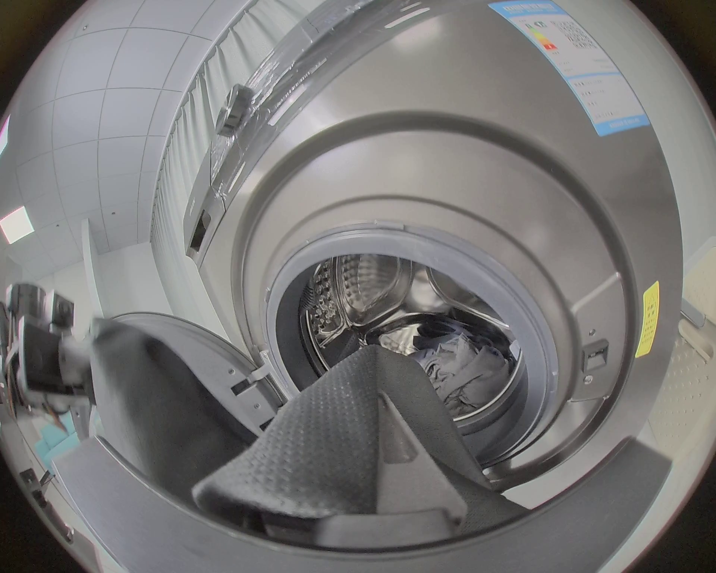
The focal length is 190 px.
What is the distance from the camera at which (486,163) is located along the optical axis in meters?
0.08

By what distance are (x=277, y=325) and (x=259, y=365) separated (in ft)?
0.41

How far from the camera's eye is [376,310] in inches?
19.72

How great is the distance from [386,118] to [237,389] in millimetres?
355

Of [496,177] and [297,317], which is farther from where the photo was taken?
[297,317]

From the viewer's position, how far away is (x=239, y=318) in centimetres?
27.7

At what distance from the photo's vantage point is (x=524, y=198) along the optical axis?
0.264ft

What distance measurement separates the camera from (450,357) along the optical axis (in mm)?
313

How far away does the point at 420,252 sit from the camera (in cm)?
11.8

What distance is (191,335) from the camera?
22.4 centimetres

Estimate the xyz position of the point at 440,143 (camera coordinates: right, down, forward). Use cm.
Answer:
(4.7, -8.2, 9.1)

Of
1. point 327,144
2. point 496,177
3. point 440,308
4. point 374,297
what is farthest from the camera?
point 374,297

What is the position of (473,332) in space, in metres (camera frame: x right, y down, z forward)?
(0.255, 0.103, 0.387)

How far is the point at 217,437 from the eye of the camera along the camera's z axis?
0.627ft

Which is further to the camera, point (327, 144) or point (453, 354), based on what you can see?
point (453, 354)

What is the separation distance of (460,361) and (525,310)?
0.23 m

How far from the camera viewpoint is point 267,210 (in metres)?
0.17

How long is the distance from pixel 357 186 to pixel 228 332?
1.178ft

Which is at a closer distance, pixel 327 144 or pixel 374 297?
pixel 327 144

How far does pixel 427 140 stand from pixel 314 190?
0.298ft

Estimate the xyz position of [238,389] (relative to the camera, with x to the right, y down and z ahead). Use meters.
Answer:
(-0.179, 0.154, 0.240)

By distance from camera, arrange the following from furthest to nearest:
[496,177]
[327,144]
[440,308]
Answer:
[440,308] > [327,144] > [496,177]

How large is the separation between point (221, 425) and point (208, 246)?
275mm
